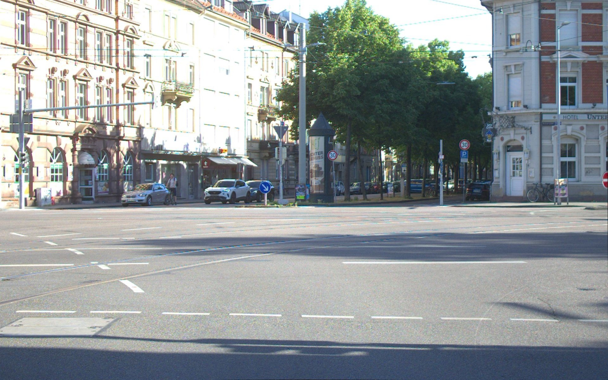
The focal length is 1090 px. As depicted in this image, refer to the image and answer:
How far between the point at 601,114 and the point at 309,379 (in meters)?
52.3

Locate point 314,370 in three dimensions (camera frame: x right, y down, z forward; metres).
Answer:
(0.09, 1.38, 8.15)

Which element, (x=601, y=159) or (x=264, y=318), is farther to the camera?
(x=601, y=159)

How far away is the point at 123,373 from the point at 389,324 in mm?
3423

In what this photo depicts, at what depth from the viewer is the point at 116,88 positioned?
72.3 meters

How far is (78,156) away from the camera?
67.1 meters

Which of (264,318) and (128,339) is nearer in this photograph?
(128,339)

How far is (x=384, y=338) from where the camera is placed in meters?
9.68

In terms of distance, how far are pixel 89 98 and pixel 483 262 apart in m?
54.2

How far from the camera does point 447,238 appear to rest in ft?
74.2

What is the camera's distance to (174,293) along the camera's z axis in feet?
41.8

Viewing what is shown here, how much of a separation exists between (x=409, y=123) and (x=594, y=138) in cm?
1941

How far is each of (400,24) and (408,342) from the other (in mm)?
63140

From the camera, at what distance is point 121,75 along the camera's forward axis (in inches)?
2868

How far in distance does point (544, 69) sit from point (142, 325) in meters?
50.1

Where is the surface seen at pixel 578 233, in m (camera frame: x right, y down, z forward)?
(6.14, 1.05, 24.14)

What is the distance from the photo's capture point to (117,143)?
71.8 m

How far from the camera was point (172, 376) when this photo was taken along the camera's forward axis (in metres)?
7.83

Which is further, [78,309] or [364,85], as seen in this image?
[364,85]

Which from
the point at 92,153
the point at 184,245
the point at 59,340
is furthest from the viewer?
the point at 92,153

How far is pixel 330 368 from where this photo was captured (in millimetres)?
8258

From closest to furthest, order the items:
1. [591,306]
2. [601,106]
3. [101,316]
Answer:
[101,316] → [591,306] → [601,106]

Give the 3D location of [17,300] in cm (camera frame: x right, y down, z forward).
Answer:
(-310, 124, 1184)
